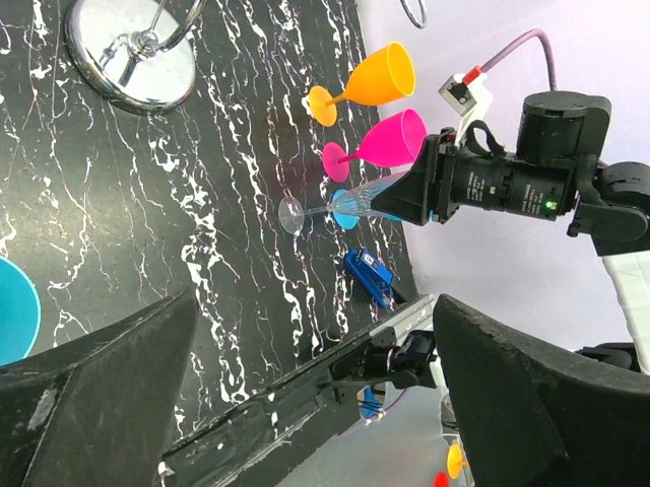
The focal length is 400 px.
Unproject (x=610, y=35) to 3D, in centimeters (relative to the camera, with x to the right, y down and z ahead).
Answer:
(46.6, -33.6, 62.5)

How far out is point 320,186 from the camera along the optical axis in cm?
68.9

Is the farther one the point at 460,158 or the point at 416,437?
the point at 416,437

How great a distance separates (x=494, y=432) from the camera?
9.6cm

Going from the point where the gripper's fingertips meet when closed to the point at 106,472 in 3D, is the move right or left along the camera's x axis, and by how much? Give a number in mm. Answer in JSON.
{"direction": "left", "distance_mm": 45}

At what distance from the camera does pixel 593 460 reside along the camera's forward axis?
6.3 centimetres

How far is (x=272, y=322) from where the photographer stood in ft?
1.876

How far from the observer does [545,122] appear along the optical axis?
34.6cm

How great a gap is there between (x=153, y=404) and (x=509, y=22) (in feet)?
2.803

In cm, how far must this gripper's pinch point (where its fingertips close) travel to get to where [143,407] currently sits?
6.7

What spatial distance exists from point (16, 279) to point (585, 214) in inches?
17.01

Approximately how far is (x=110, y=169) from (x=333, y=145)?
407 millimetres

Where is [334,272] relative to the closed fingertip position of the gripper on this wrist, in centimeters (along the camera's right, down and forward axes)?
(3.1, 2.6, 54.0)

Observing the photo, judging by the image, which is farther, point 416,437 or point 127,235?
point 416,437

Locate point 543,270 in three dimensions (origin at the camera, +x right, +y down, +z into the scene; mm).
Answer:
(435, 46, 759)

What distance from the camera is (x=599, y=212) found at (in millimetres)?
343

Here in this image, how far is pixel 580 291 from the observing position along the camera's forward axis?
0.725 m

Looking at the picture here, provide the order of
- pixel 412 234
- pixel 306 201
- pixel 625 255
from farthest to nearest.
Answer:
pixel 412 234
pixel 306 201
pixel 625 255

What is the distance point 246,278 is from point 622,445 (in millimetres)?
510

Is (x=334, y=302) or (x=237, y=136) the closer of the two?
(x=237, y=136)

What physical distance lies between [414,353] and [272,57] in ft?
1.714

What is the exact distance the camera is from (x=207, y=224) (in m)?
0.512

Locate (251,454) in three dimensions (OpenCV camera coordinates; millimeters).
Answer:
(-87, 271, 516)

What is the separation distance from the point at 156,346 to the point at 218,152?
0.462 metres

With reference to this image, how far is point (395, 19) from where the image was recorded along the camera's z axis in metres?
0.861

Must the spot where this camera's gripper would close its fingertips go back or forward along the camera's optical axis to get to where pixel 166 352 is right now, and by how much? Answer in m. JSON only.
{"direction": "back", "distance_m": 0.029}

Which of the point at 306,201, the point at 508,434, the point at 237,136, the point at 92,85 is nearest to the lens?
the point at 508,434
